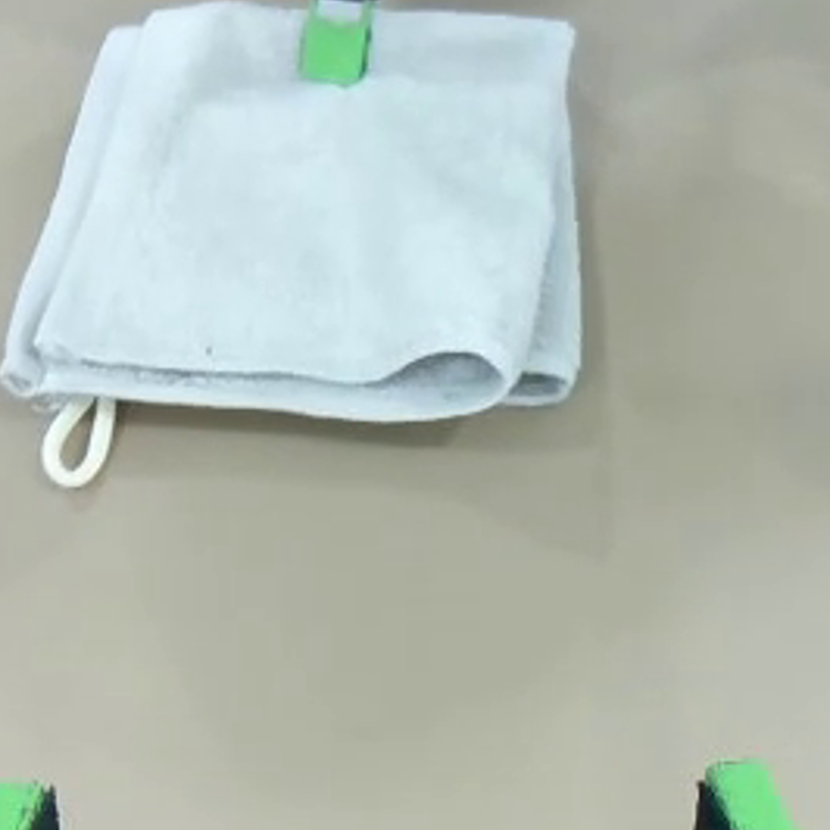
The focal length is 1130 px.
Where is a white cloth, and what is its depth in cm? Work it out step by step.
Pixel: (266, 238)
Edge pixels: (38, 246), (574, 231)
Apparent size = sqrt((574 - 38)**2 + (246 - 231)**2) = 536 px
Real size ~ 18.9 cm
Depth = focal length * real size / apparent size = 1130 * 18.9 / 536 = 39.8 cm
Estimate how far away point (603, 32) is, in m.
0.445
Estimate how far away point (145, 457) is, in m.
0.354
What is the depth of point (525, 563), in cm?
33.4
